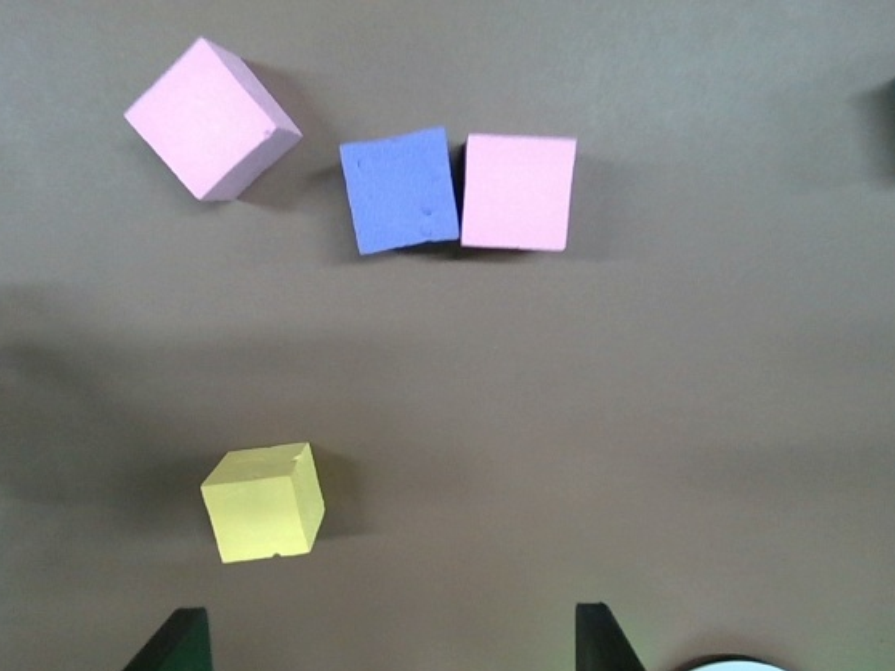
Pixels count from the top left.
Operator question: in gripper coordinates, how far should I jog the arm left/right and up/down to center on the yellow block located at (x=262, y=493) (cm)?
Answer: Left: 9.9 centimetres / down: 3.7 centimetres
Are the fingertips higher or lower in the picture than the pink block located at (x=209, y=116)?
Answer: Lower
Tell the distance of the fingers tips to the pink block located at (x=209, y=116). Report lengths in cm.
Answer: ~29.5 centimetres
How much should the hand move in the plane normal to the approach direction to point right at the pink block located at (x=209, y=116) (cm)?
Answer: Left: 11.2 centimetres / up: 18.7 centimetres
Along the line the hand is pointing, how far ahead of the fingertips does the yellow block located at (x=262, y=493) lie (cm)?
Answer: ~23.7 centimetres
